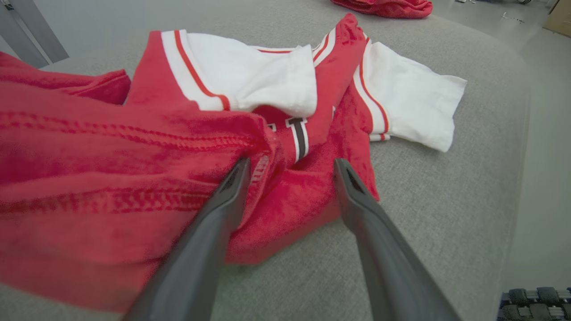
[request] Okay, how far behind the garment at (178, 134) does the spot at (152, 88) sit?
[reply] The spot at (152, 88) is farther by 3.1 centimetres.
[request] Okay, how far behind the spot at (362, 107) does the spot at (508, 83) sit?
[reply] The spot at (508, 83) is farther by 8.8 centimetres.
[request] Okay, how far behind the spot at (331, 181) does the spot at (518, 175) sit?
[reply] The spot at (518, 175) is farther by 6.4 centimetres.
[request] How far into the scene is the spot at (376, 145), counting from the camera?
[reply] That's 16.7 centimetres.
